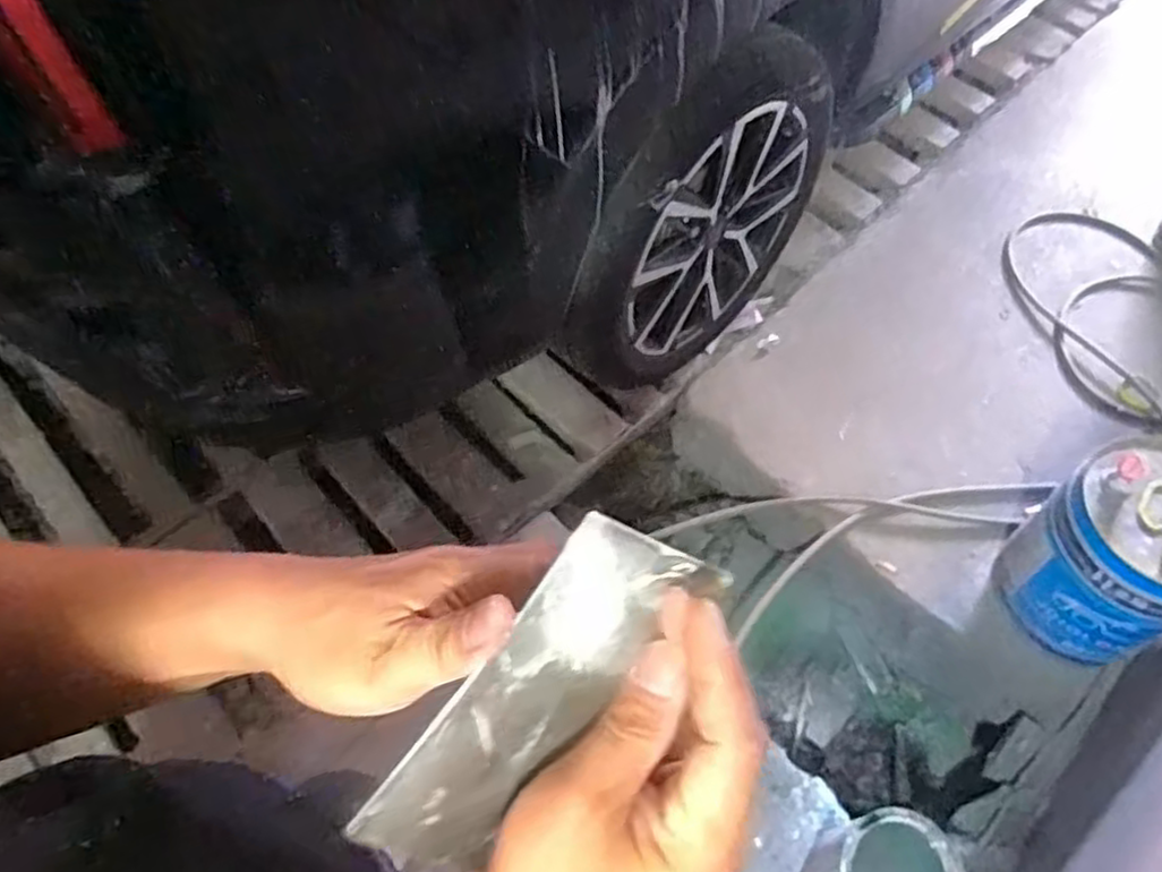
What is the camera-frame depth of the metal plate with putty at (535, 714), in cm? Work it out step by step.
Edge pixels: (663, 542), (395, 866)
Actual size across the line of sight ≈ 14.2 cm
Size in pixels = √((663 − 395)² + (866 − 542)²) = 420 px
Focal length ≈ 790 px
Depth = focal length × actual size / size in pixels = 790 × 14.2 / 420 = 26.7 cm
